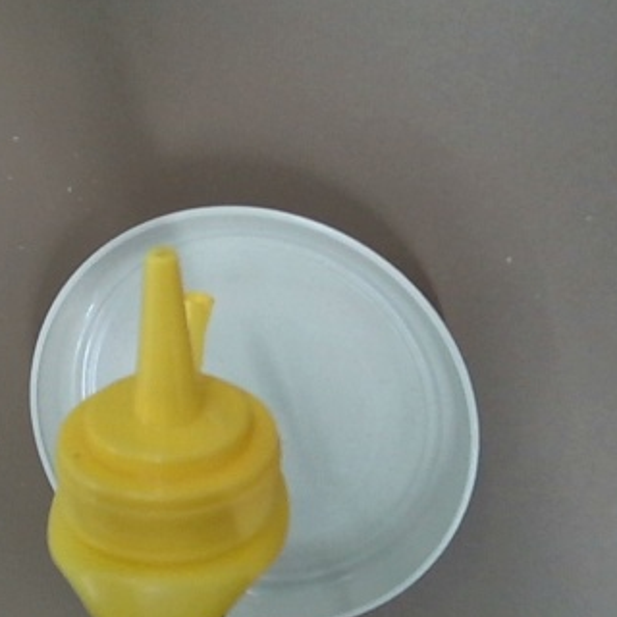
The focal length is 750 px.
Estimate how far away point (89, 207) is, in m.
0.34
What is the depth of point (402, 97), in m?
0.29
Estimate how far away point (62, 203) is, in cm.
34.8
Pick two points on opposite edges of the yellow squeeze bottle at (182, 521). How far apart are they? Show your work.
Actual size: about 4.1 cm
Edges: (49, 521), (288, 521)
Apparent size = 288 - 49 = 239 px
